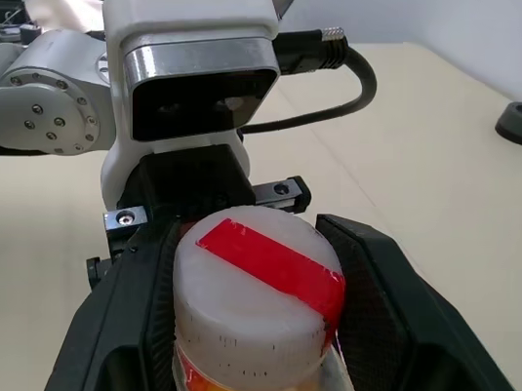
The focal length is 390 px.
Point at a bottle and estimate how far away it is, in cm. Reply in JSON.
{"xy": [257, 323], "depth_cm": 7.5}
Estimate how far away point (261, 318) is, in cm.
7.5
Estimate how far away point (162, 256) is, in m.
0.079
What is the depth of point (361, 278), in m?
0.074
